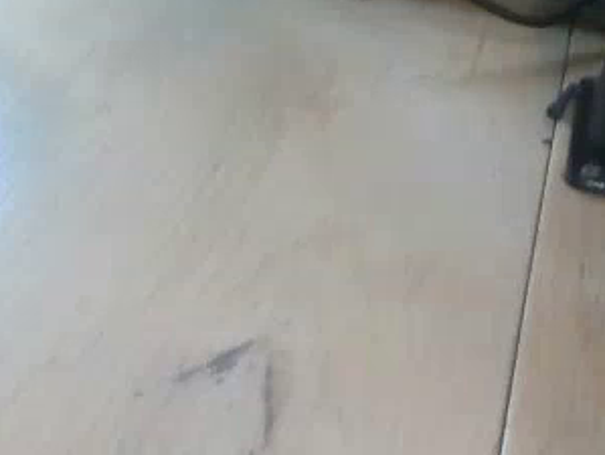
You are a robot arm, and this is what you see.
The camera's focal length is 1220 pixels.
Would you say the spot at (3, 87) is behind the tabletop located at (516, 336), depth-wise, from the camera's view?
yes
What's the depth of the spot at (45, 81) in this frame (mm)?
508 millimetres
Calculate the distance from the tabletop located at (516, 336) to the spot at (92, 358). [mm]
142 millimetres
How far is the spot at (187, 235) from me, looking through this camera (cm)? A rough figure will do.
44 centimetres
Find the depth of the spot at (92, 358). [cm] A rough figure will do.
39 centimetres
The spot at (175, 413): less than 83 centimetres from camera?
yes
